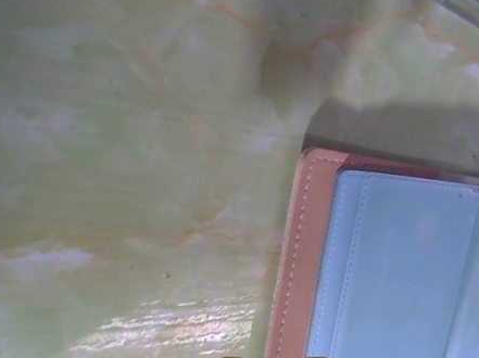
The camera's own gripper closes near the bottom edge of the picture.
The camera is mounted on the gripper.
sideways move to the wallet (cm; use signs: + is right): 5.1
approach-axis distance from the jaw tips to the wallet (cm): 5.1
